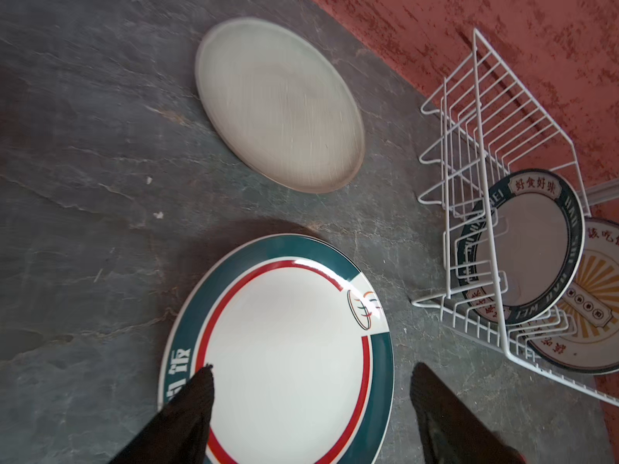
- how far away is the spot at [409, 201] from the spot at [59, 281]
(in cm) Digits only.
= 38.8
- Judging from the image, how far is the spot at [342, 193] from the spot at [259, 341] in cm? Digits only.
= 18.8
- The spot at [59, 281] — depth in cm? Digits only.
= 17.4
